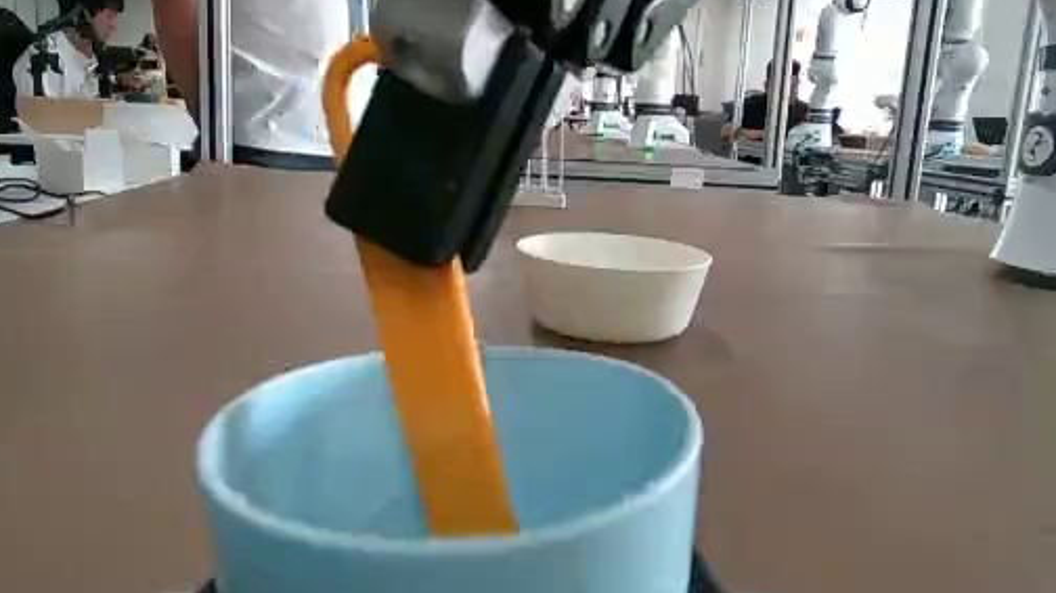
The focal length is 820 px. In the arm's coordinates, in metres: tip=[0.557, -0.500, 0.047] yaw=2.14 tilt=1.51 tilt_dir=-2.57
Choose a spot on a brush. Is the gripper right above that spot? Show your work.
Brush: at (434, 384)
Where the gripper would land: (480, 534)
Gap right in the picture ≈ -0.006 m
Gap up in the picture ≈ -0.017 m (measured in the arm's xy plane; from this camera angle, the point appears above the landing spot)
Picture right, in the arm's axes = (cos(yaw), sin(yaw)) = (cos(2.14), sin(2.14)) = (-0.539, 0.842)
Picture up, in the arm's axes = (-sin(yaw), cos(yaw)) = (-0.842, -0.539)
Move = gap right · picture right + gap up · picture up = -0.006 · (-0.539, 0.842) + (-0.017) · (-0.842, -0.539) = (0.018, 0.004) m
Target = tip + move = (0.557, -0.500) + (0.018, 0.004) = (0.575, -0.496) m
Distance to move = √(0.018² + 0.004²) = 0.018 m
Lined up (within 0.02 m)? 0.018 < 0.02, so yes
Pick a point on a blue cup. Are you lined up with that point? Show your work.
Blue cup: at (457, 585)
Where the gripper would land: (480, 534)
Gap right in the picture ≈ 0.002 m
Gap up in the picture ≈ -0.067 m
Picture right, in the arm's axes = (cos(yaw), sin(yaw)) = (cos(2.14), sin(2.14)) = (-0.539, 0.842)
Picture up, in the arm's axes = (-sin(yaw), cos(yaw)) = (-0.842, -0.539)
Move = gap right · picture right + gap up · picture up = 0.002 · (-0.539, 0.842) + (-0.067) · (-0.842, -0.539) = (0.055, 0.038) m
Target = tip + move = (0.557, -0.500) + (0.055, 0.038) = (0.612, -0.462) m
Distance to move = √(0.055² + 0.038²) = 0.067 m
Lined up (within 0.02 m)? 0.067 ≥ 0.02, so no
